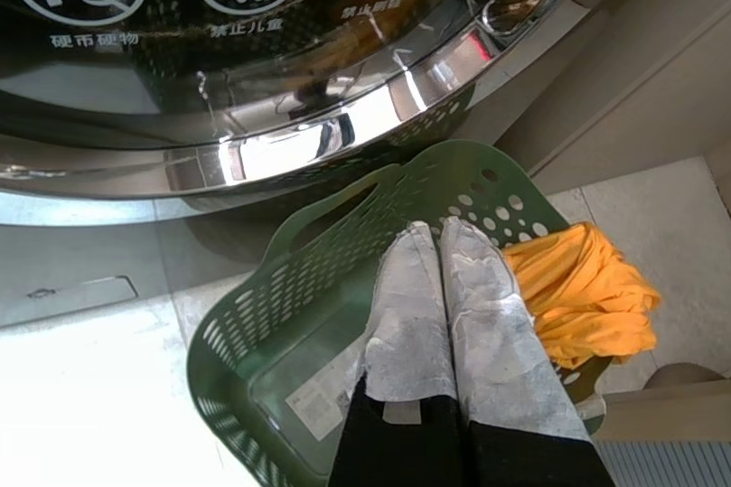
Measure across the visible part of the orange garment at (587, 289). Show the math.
True span ≈ 13.6 cm
Edges: (563, 231), (618, 362)
Span in pixels = √((618 − 563)² + (362 − 231)²) = 142 px
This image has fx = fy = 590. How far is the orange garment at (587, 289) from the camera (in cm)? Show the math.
Depth = focal length × true span / span in pixels = 590 × 13.6 / 142 = 56.5 cm
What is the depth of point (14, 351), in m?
0.693
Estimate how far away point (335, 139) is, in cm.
44.9
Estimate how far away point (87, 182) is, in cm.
37.0
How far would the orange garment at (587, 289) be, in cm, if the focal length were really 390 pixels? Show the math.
Depth = focal length × true span / span in pixels = 390 × 13.6 / 142 = 37.4 cm
